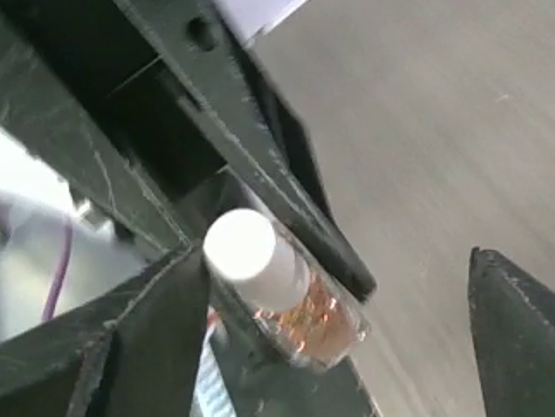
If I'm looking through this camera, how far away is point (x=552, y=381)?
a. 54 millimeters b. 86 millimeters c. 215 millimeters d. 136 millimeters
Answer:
b
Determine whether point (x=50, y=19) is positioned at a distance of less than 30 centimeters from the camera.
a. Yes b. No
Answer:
a
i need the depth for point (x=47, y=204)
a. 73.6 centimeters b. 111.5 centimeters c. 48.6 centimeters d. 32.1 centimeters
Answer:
c
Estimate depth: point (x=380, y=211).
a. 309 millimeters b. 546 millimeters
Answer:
b
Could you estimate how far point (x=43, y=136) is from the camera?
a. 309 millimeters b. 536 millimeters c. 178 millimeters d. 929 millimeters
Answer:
c
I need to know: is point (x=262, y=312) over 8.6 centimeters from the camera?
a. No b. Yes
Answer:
b
